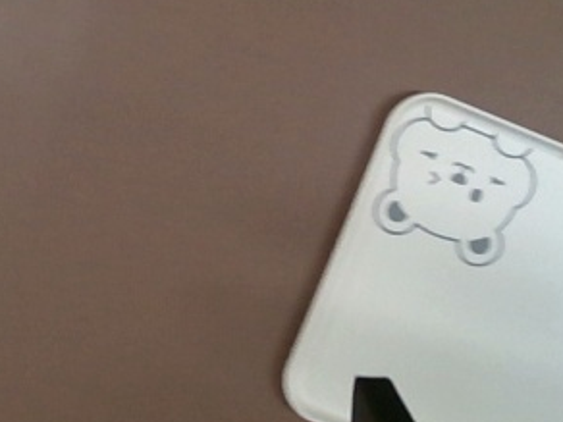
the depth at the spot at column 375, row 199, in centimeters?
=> 58 cm from the camera.
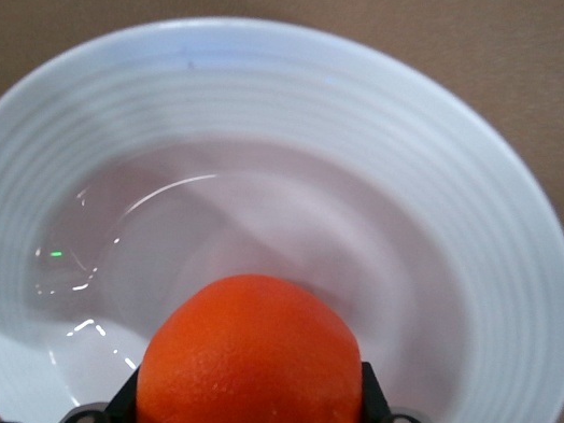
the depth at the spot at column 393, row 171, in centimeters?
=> 12 cm from the camera.
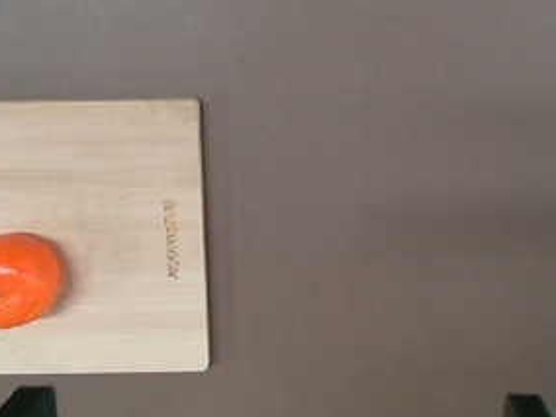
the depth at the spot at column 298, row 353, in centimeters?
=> 69 cm from the camera.
